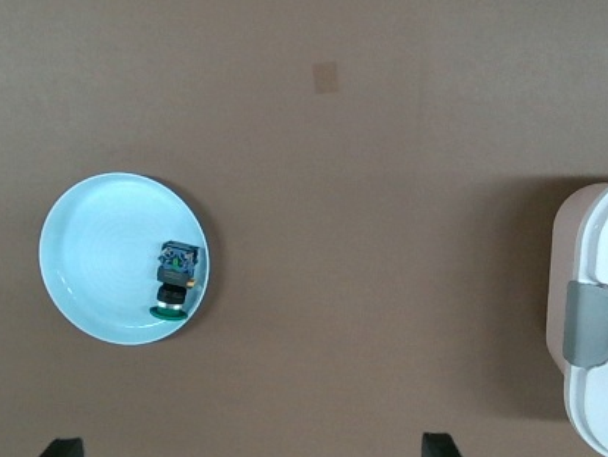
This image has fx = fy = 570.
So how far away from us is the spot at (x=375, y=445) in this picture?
The distance from the camera to the spot at (x=375, y=445) is 61.8 centimeters.

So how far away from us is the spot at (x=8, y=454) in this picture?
The distance from the camera to the spot at (x=8, y=454) is 65.4 centimeters.

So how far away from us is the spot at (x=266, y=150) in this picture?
The distance from the camera to the spot at (x=266, y=150) is 57.5 centimeters.

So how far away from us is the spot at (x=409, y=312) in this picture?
The distance from the camera to the spot at (x=409, y=312) is 59.1 centimeters.

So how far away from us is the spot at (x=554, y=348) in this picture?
The distance from the camera to the spot at (x=554, y=348) is 53.1 centimeters.

